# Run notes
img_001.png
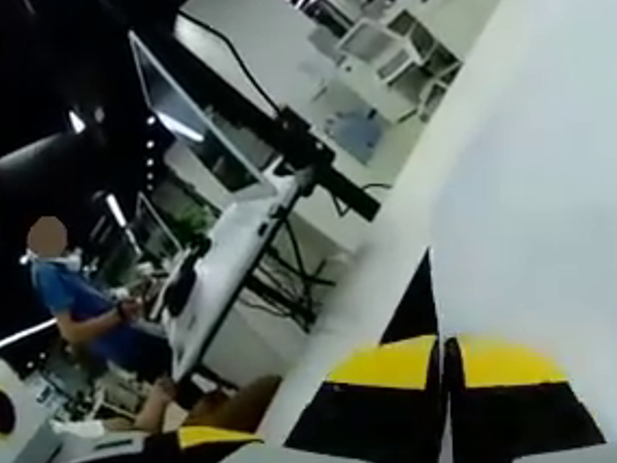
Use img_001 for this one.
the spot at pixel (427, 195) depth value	506 millimeters.
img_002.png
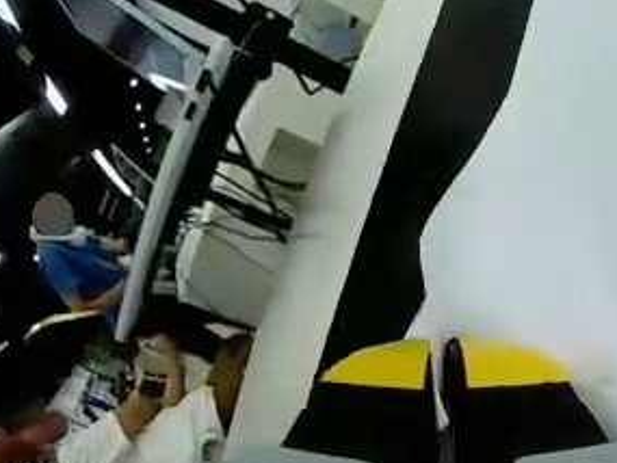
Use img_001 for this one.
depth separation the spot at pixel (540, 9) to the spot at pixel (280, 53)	3801 millimeters.
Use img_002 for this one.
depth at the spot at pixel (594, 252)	98 millimeters.
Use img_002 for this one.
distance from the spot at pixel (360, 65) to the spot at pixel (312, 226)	186 millimeters.
